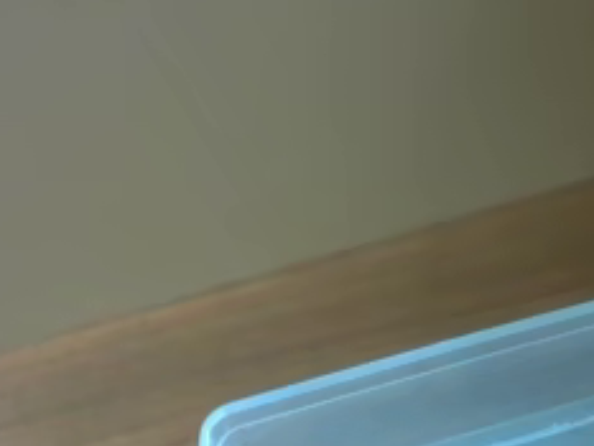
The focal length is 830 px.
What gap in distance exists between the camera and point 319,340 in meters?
0.652

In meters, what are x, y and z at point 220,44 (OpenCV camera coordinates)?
(-0.050, -0.126, 0.624)

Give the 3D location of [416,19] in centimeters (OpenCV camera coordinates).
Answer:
(9.2, -15.2, 63.3)

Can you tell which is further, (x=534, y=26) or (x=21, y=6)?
(x=534, y=26)

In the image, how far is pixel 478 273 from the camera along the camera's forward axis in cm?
67.0

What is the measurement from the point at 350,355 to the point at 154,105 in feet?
0.766

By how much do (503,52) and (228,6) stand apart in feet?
0.703

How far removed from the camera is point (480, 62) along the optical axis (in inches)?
25.94

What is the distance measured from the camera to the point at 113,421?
0.638 metres

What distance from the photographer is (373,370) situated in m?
0.470

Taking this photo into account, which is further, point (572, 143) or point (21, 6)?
point (572, 143)

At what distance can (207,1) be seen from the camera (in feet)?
1.994

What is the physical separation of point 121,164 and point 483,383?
1.083ft

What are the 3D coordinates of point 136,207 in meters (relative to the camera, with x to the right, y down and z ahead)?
(-0.121, -0.010, 0.686)

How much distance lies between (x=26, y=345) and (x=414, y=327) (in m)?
0.332

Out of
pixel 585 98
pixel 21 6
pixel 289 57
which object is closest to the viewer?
pixel 21 6

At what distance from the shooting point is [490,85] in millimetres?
671

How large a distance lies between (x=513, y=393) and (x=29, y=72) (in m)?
0.394

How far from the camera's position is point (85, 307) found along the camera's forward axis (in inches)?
28.66

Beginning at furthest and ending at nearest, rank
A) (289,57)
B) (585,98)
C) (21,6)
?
(585,98) > (289,57) > (21,6)

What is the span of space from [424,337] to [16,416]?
319mm

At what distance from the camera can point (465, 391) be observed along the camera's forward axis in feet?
1.604

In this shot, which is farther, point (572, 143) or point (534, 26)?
point (572, 143)
